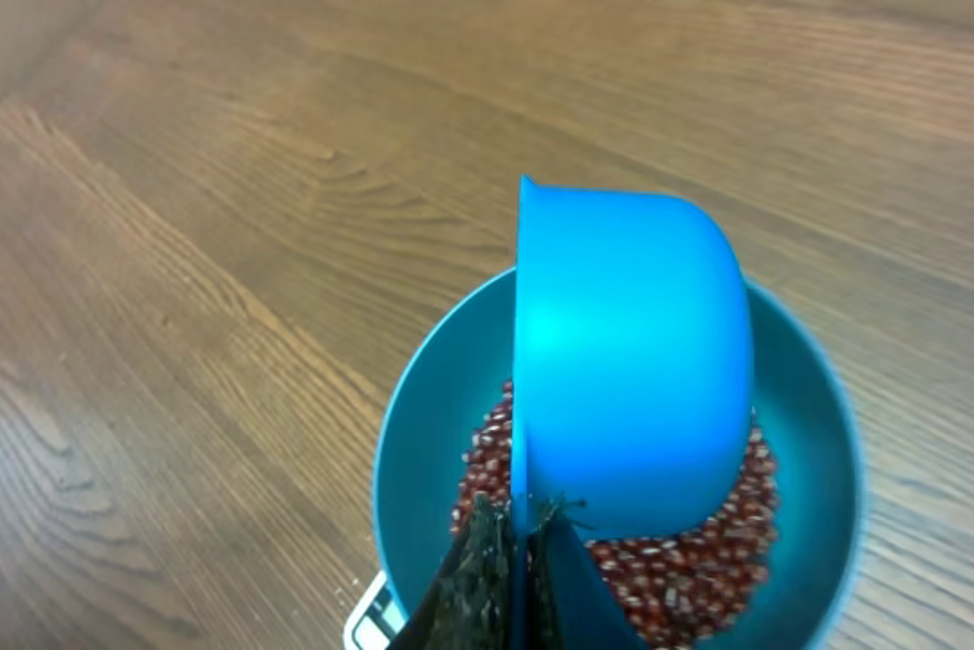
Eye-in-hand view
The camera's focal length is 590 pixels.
From the tips of the fingers, how far is it to the scale @ (376, 622) in inches? Roughly is fine. Answer: 9
How far must I push the gripper forward so the fingertips line up with the bowl @ (448, 390) in inches? Roughly is fine. Answer: 6
Would the scoop @ (632, 316) remain out ahead of the end effector after it moves 0.53 inches forward? (yes/no) Answer: Yes.
wrist camera vertical offset from the gripper's centerline to the scoop @ (632, 316)
[inches] Roughly is fine. Count down as positive. Answer: -1
The gripper must shift which way to line up with the scoop @ (632, 316), left or right? Answer: right
